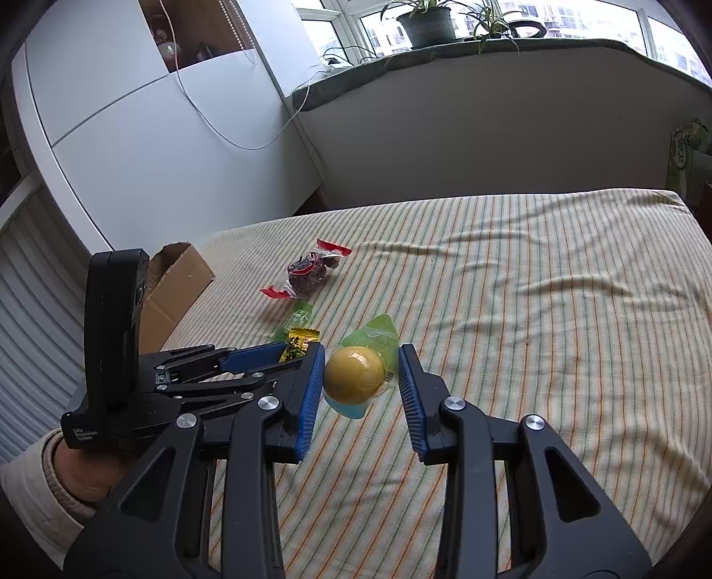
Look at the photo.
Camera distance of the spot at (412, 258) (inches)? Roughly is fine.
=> Approximately 10 in.
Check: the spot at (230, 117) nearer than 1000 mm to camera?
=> yes
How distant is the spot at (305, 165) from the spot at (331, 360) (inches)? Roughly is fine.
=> They're about 31 in apart.
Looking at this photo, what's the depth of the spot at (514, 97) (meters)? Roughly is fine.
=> 0.43 m.
